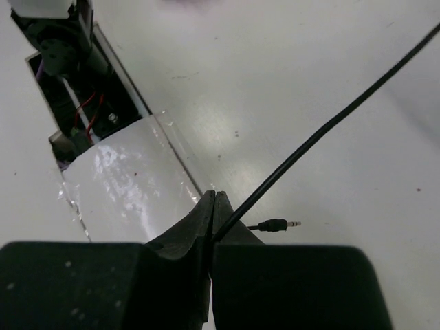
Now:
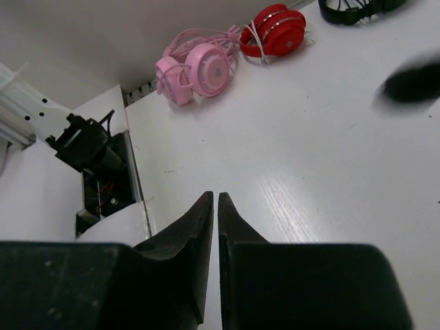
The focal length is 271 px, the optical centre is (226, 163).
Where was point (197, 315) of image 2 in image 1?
on the gripper
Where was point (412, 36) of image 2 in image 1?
out of view
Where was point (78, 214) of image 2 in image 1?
[51, 140]
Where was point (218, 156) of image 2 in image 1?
[243, 57]
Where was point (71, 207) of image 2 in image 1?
[37, 131]
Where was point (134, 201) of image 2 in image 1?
[140, 116]
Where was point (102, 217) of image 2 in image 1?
[96, 139]
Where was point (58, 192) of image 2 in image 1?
[3, 113]
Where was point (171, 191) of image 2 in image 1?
[190, 101]
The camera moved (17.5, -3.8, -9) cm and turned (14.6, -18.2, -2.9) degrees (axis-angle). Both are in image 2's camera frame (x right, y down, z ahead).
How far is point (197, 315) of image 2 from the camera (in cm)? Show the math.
In image 1: it moves with the camera, so can't triangulate
Depth by eye ≈ 8.1 cm
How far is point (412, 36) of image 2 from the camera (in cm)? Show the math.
In image 1: out of view, so can't triangulate
Depth by eye ≈ 49.6 cm
